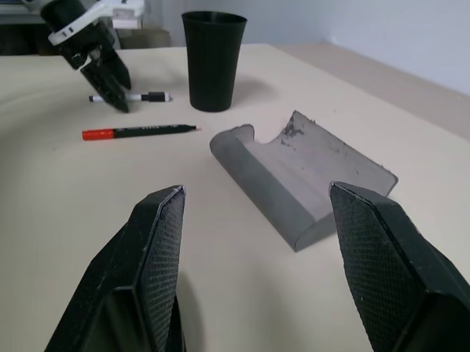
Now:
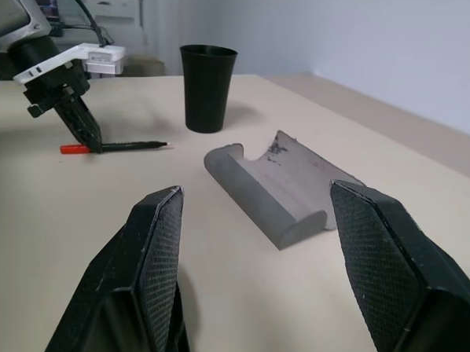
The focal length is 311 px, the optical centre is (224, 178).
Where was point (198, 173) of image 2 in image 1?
[204, 159]
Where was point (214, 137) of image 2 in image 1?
[221, 117]
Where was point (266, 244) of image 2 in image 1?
[280, 244]
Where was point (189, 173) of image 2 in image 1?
[193, 159]
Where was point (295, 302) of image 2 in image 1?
[314, 317]
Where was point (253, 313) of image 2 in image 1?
[265, 330]
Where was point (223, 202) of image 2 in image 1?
[232, 193]
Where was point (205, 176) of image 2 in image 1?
[212, 162]
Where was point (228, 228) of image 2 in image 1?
[237, 224]
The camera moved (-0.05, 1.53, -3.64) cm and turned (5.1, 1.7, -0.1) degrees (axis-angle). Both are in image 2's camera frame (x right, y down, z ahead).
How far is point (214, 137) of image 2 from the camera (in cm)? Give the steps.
Match in image 1: (221, 117)
Lens distortion: small
Without the rotation = (221, 117) rotated by (-5.1, -1.7, 0.1) degrees = (212, 145)
Disparity in y = 145 - 137 = 8 px, too small to triangulate
Estimated depth ≈ 46.4 cm
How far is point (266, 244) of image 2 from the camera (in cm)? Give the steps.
Match in image 1: (280, 244)
Lens distortion: small
Without the rotation = (280, 244) rotated by (-5.1, -1.7, 0.1) degrees = (272, 273)
Disparity in y = 273 - 244 = 29 px
Pixels from centre = 273 - 178 = 95 px
Depth = (focal length × move down - pixels from centre × move ahead) / disparity = (311 × 1.53 - 95 × (-3.64)) / 29 = (475.83 - (-345.8)) / 29 = 821.63 / 29 = 28.3 cm
